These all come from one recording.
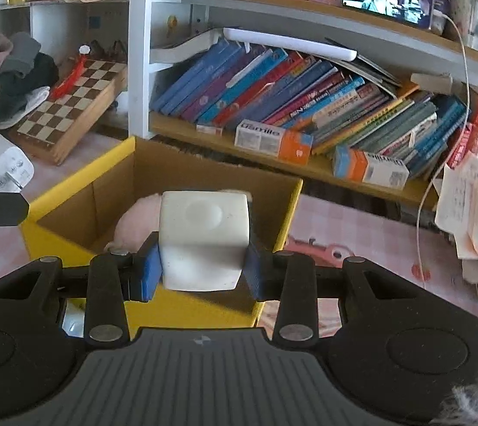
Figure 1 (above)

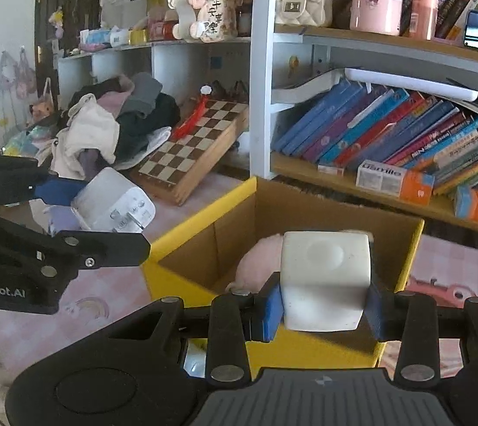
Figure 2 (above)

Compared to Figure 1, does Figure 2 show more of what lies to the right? no
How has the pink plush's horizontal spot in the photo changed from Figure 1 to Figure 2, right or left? right
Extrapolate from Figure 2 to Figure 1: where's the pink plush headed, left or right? left
